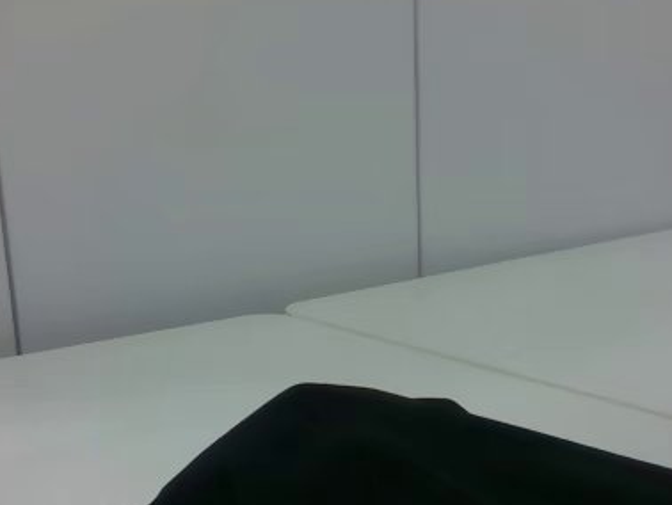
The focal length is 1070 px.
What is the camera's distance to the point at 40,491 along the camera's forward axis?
1.696ft

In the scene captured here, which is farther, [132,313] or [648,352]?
[132,313]

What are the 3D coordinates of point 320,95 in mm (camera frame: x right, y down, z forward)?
(-13, -137, 949)

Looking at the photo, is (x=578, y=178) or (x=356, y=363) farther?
(x=578, y=178)

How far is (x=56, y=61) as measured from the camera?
0.82 metres

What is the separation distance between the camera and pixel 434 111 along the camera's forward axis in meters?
1.02

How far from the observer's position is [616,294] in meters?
0.92

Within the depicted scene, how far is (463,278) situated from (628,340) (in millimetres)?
278

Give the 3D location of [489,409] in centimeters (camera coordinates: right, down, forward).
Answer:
(8.8, 9.0, 61.6)

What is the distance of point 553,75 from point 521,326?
37.0cm

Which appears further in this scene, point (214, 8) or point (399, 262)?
point (399, 262)

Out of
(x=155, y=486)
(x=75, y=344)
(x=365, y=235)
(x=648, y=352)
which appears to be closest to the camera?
(x=155, y=486)

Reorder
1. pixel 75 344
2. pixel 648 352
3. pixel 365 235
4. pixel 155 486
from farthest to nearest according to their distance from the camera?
pixel 365 235
pixel 75 344
pixel 648 352
pixel 155 486

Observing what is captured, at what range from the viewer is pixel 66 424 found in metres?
0.62

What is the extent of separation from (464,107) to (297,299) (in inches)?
9.82

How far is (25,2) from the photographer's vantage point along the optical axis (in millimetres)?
799

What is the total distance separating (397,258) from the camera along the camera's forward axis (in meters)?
1.02

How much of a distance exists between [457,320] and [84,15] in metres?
0.37

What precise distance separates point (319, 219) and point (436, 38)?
0.20 m

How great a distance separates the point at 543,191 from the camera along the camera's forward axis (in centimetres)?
111.4

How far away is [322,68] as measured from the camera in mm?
946

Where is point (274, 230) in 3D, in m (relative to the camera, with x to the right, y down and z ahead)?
(-0.054, -0.019, 0.943)

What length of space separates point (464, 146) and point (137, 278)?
35.5 centimetres
